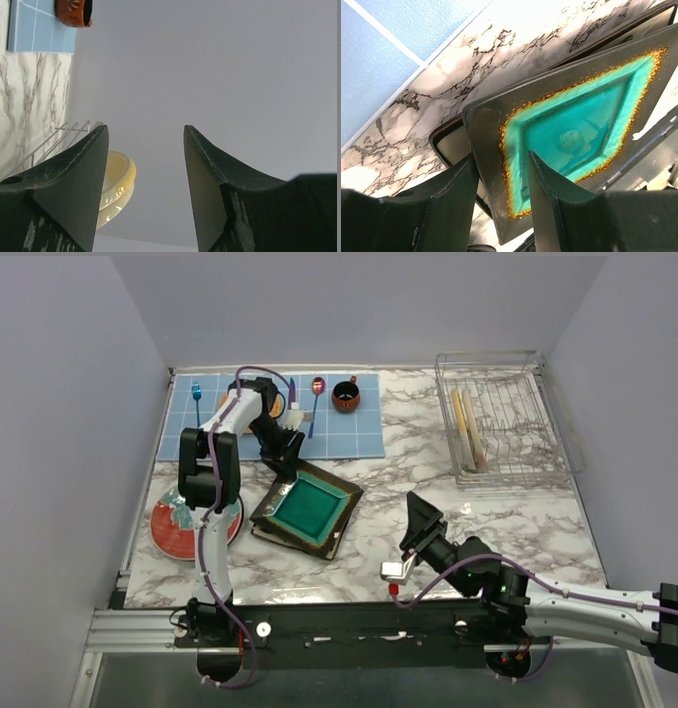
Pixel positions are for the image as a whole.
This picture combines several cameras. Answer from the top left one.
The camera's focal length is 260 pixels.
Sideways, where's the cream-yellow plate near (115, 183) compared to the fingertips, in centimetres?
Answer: 4.9 left
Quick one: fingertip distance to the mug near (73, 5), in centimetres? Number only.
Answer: 42.0
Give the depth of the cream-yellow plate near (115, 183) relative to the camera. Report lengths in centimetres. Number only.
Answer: 35.6
